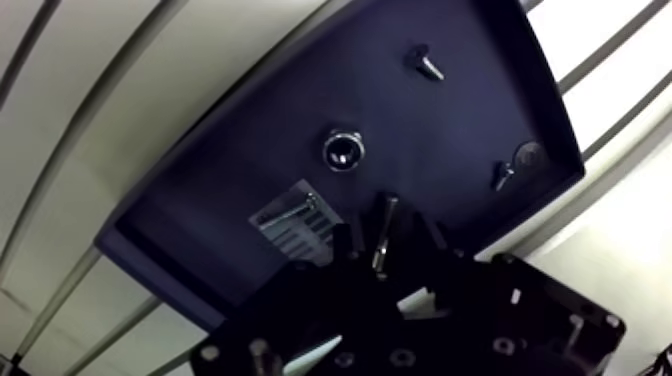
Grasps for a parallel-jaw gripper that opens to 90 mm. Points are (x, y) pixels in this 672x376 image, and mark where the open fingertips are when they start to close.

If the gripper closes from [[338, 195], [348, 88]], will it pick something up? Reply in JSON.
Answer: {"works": true}

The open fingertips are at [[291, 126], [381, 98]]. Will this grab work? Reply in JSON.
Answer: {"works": false, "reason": "slips"}

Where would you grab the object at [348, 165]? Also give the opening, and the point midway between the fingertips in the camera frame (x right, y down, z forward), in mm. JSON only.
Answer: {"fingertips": [[297, 153], [387, 136]], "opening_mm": 40, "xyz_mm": [9, -21, 167]}

